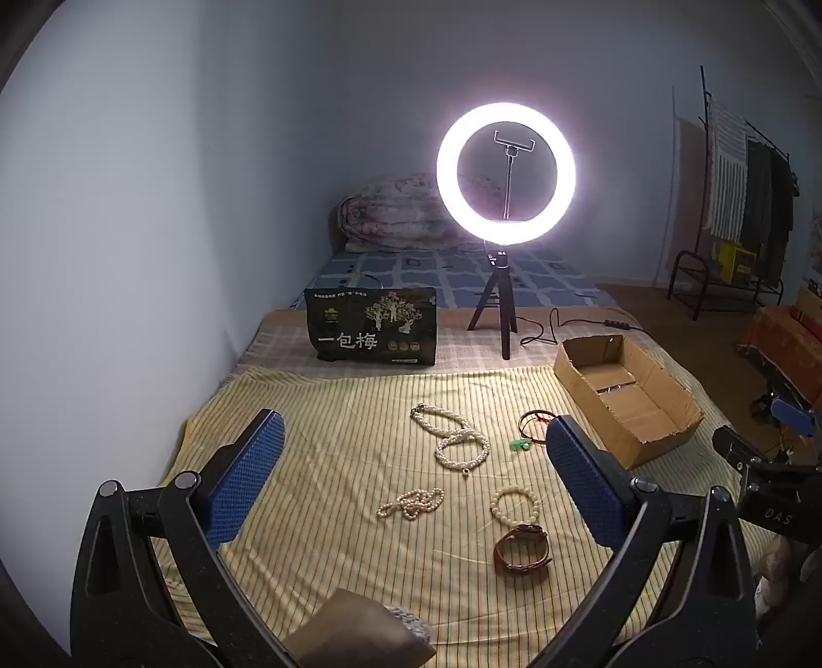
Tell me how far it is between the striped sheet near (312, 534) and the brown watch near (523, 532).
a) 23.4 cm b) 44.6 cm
a)
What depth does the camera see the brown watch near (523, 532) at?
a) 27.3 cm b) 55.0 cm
a)
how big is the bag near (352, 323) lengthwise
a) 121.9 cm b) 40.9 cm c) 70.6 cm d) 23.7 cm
d)
